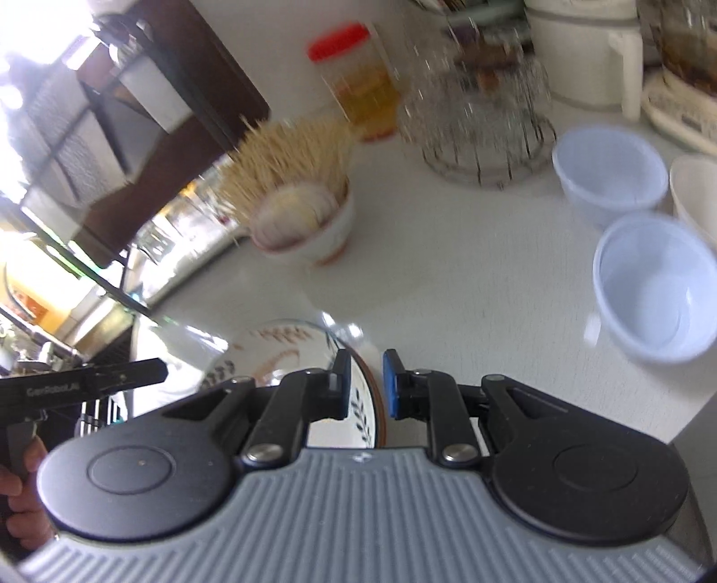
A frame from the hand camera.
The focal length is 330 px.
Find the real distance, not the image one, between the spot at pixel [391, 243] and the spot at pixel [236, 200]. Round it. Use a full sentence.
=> The 3D distance between the spot at pixel [391, 243] and the spot at pixel [236, 200] comes to 17 cm.
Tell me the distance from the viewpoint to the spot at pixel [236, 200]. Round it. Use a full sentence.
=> In this image, the depth of the spot at pixel [236, 200] is roughly 31 cm.
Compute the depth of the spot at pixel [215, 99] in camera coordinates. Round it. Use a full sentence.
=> Along the camera's viewing axis, the spot at pixel [215, 99] is 35 cm out.
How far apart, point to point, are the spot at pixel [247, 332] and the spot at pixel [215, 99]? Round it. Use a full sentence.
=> A string stretched from the spot at pixel [247, 332] to the spot at pixel [215, 99] would measure 30 cm.
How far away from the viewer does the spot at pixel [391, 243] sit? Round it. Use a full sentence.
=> The image puts the spot at pixel [391, 243] at a depth of 34 cm.
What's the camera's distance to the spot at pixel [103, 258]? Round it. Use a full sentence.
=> Looking through the camera, the spot at pixel [103, 258] is about 42 cm away.
